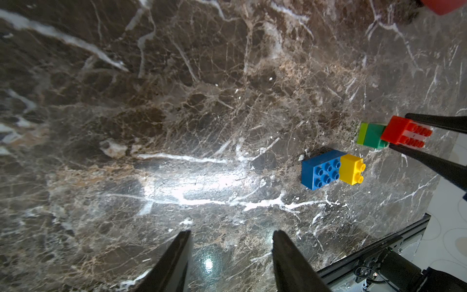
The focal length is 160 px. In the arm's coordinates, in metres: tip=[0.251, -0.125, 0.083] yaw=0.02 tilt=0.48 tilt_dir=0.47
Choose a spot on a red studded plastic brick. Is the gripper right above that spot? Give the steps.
Red studded plastic brick: at (399, 131)
Where the gripper would land: (199, 181)
Gap right in the picture ~ 0.247 m
Gap up in the picture ~ 0.036 m
Picture right, in the arm's axes = (cos(yaw), sin(yaw)) = (cos(0.02), sin(0.02)) = (1.000, 0.020)
Picture up, in the arm's axes = (-sin(yaw), cos(yaw)) = (-0.020, 1.000)
Move = gap right * picture right + gap up * picture up = 0.247 * (1.000, 0.020) + 0.036 * (-0.020, 1.000) = (0.246, 0.041) m
Goal = tip + move = (0.251, -0.125) + (0.246, 0.041) = (0.497, -0.084) m
Length of the move = sqrt(0.246**2 + 0.041**2) = 0.249 m
Lined up (within 0.02 m)? 0.249 >= 0.02, so no
